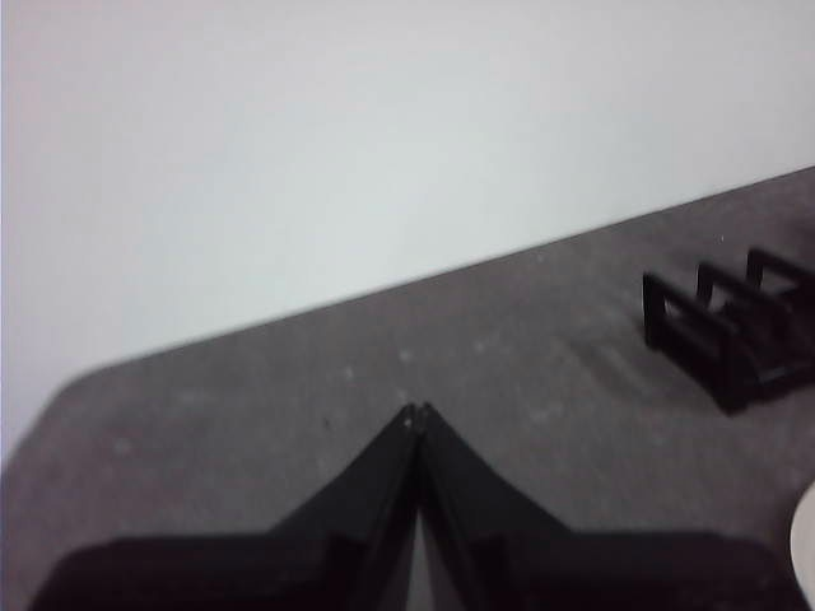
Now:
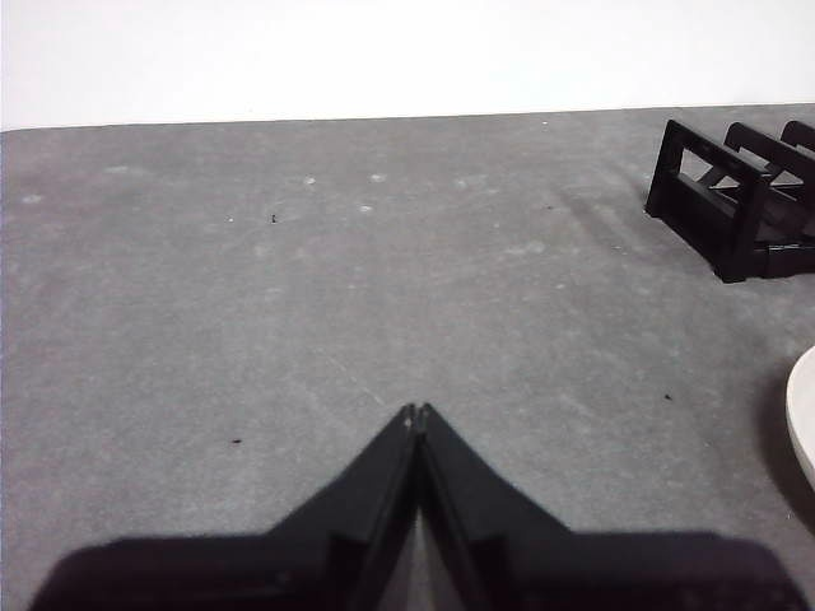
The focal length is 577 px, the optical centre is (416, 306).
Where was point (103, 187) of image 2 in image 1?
[179, 420]
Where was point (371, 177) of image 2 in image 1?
[400, 356]
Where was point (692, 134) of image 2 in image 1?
[665, 289]
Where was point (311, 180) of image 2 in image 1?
[350, 371]
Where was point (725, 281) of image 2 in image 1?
[728, 414]
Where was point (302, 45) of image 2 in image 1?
[318, 244]
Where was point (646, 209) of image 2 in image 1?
[646, 343]
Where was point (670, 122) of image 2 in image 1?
[645, 278]
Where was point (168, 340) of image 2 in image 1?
hidden
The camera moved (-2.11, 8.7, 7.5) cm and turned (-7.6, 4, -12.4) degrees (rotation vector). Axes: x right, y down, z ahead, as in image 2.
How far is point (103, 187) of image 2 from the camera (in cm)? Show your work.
In image 1: (179, 420)
Lens distortion: small
Without the rotation = (179, 420) rotated by (7.6, -4, 12.4) degrees = (122, 286)
Shift in y = 286 − 187 = 99 px
Pixels from centre = 286 − 306 = -20 px
Depth = (focal length × move down − pixels from centre × move ahead) ÷ shift = (577 × 8.7 − (-20) × 7.5) ÷ 99 = (5019.9 − (-150)) ÷ 99 = 5169.9 ÷ 99 = 52.2 cm
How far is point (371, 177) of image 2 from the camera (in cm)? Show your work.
In image 1: (400, 356)
Lens distortion: small
Without the rotation = (400, 356) rotated by (7.6, -4, 12.4) degrees = (358, 271)
Shift in y = 271 − 177 = 94 px
Pixels from centre = 271 − 306 = -35 px
Depth = (focal length × move down − pixels from centre × move ahead) ÷ shift = (577 × 8.7 − (-35) × 7.5) ÷ 94 = (5019.9 − (-262.5)) ÷ 94 = 5282.4 ÷ 94 = 56.2 cm
